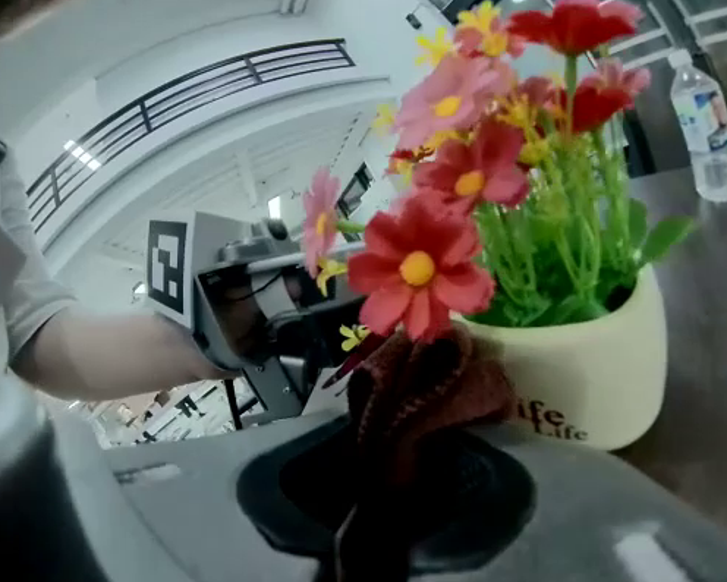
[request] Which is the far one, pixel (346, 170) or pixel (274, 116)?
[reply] pixel (346, 170)
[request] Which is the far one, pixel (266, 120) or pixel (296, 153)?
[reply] pixel (296, 153)
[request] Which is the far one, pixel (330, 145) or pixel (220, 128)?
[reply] pixel (330, 145)
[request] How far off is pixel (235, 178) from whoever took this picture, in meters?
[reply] 2.67 meters
